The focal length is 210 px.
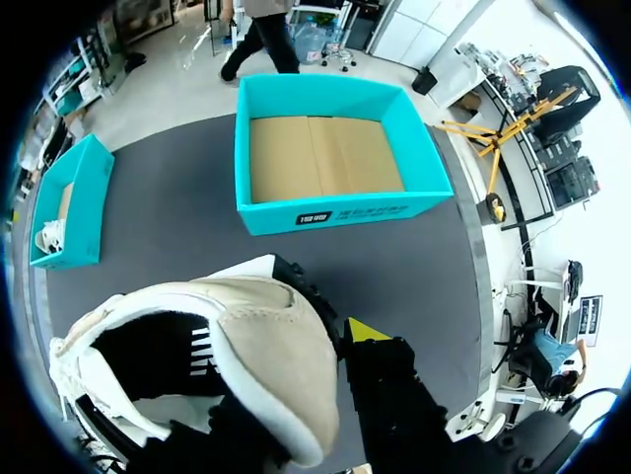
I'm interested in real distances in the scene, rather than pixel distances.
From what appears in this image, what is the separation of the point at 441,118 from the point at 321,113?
2.187 metres

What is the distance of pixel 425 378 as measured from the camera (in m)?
0.401

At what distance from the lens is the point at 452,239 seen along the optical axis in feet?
1.609

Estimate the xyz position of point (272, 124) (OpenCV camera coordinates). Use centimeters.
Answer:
(-13.4, -28.0, 42.1)

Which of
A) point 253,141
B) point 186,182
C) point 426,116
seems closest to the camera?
point 186,182

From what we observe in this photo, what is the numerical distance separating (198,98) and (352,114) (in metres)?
1.645

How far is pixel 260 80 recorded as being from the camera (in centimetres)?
30.3

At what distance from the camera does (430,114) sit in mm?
1773

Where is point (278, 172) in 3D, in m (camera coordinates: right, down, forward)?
(-0.105, -0.147, 0.403)

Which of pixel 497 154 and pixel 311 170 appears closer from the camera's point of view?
pixel 311 170

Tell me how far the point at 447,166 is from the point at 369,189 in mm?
323

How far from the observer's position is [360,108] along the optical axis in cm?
44.0

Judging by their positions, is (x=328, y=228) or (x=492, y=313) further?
(x=492, y=313)

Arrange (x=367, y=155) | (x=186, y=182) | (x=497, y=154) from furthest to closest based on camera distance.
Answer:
(x=497, y=154)
(x=367, y=155)
(x=186, y=182)

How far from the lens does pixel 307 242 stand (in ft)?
1.298

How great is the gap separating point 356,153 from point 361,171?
0.050 metres

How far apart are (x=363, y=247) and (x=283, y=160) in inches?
9.85

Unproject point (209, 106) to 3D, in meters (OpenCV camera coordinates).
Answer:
(-0.961, -1.100, 1.188)

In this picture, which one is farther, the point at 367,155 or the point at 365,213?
the point at 367,155

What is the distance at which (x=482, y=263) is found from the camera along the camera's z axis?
0.512 meters

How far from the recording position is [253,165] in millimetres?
393

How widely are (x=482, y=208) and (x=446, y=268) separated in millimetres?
1472

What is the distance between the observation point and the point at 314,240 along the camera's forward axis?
15.74 inches
